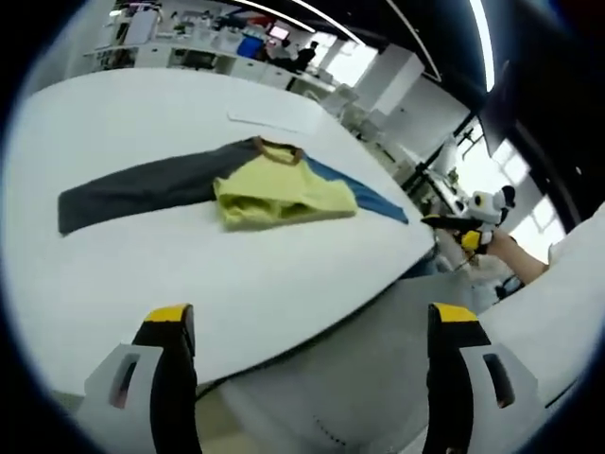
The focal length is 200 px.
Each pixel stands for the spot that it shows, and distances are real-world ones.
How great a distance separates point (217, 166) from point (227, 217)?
131 mm

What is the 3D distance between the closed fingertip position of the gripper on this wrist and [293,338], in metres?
0.146

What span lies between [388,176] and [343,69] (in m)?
5.390

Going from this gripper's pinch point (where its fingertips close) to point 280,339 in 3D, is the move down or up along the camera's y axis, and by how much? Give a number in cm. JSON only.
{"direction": "down", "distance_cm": 9.6}

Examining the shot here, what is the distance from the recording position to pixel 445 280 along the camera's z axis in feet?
1.077

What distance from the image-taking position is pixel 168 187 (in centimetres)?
25.9

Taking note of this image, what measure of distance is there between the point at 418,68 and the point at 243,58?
3782 mm

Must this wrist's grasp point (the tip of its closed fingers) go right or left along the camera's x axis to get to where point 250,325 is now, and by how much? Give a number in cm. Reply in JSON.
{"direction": "left", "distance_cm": 7.0}

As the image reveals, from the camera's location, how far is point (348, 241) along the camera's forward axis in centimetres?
41.7

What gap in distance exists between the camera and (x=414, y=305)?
1.070ft

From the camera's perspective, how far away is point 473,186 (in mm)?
3121

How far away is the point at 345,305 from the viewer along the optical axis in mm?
305

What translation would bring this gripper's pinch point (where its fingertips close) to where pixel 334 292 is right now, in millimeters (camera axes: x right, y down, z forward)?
(41, 64, 188)

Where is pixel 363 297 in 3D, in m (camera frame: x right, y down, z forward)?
(0.096, 0.135, 0.336)

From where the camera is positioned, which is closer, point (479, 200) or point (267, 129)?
point (479, 200)

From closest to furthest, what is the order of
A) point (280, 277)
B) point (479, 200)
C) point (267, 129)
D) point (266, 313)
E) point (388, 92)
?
point (266, 313), point (280, 277), point (479, 200), point (267, 129), point (388, 92)

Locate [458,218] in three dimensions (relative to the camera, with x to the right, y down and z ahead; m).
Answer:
(0.332, -0.008, 0.360)

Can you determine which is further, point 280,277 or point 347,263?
point 347,263

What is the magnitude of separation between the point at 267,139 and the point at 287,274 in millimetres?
399

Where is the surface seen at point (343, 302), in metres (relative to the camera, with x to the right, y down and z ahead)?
(0.055, 0.131, 0.309)

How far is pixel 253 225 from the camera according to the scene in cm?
31.1

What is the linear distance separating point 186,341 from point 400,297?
397 mm

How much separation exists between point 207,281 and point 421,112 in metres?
5.289

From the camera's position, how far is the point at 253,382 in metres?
0.166

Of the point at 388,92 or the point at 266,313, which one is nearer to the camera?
the point at 266,313

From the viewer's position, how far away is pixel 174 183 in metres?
0.268

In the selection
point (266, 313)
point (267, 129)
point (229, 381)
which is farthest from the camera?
point (267, 129)
